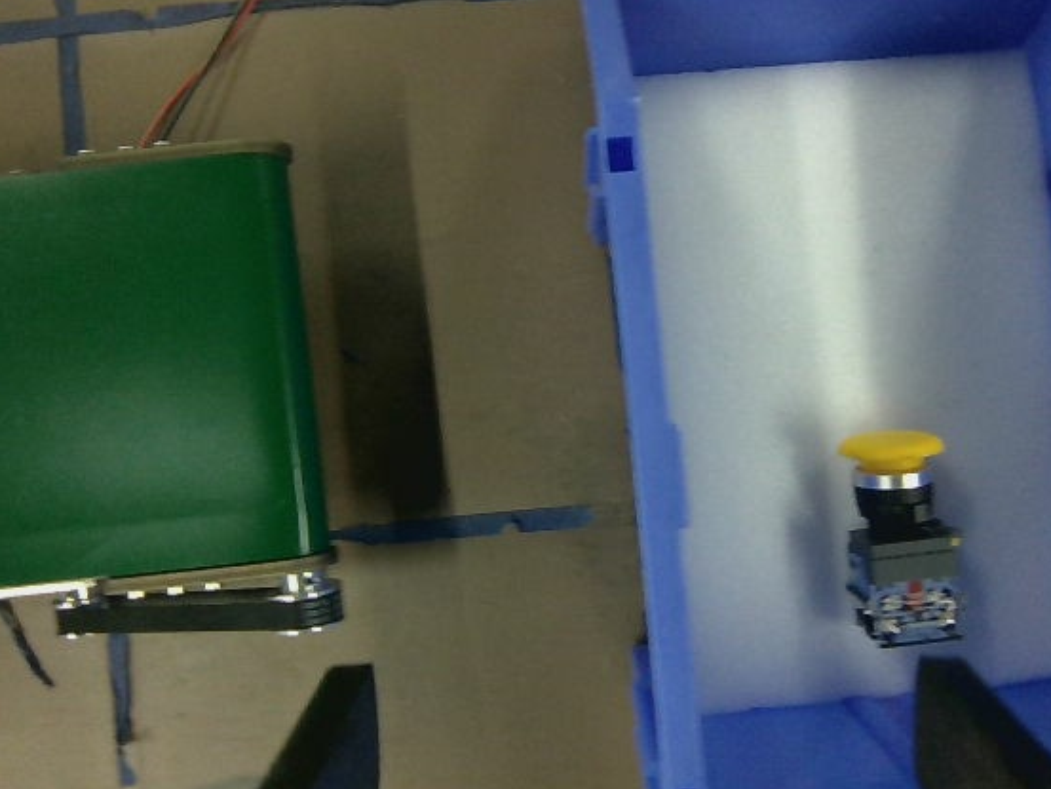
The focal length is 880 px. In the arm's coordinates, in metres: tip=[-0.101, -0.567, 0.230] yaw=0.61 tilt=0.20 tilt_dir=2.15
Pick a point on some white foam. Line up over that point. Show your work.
White foam: at (852, 253)
Spot straight below the gripper: (602, 537)
Offset right in the picture ≈ 0.104 m
Offset up in the picture ≈ 0.117 m
Picture right, in the arm's axes = (cos(yaw), sin(yaw)) = (cos(0.61), sin(0.61)) = (0.820, 0.573)
Picture up, in the arm's axes = (-sin(yaw), cos(yaw)) = (-0.573, 0.820)
Move = offset right * picture right + offset up * picture up = 0.104 * (0.820, 0.573) + 0.117 * (-0.573, 0.820) = (0.018, 0.156) m
Goal = tip + move = (-0.101, -0.567) + (0.018, 0.156) = (-0.083, -0.411) m
Distance to move = sqrt(0.018^2 + 0.156^2) = 0.157 m
Lined up before the move (within 0.02 m)? 0.157 >= 0.02, so no
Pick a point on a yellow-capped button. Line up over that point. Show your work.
Yellow-capped button: at (890, 449)
Spot straight below the gripper: (602, 537)
Offset right in the picture ≈ 0.107 m
Offset up in the picture ≈ 0.038 m
Picture right, in the arm's axes = (cos(yaw), sin(yaw)) = (cos(0.61), sin(0.61)) = (0.820, 0.573)
Picture up, in the arm's axes = (-sin(yaw), cos(yaw)) = (-0.573, 0.820)
Move = offset right * picture right + offset up * picture up = 0.107 * (0.820, 0.573) + 0.038 * (-0.573, 0.820) = (0.066, 0.092) m
Goal = tip + move = (-0.101, -0.567) + (0.066, 0.092) = (-0.035, -0.475) m
Distance to move = sqrt(0.066^2 + 0.092^2) = 0.113 m
Lined up before the move (within 0.02 m)? 0.113 >= 0.02, so no
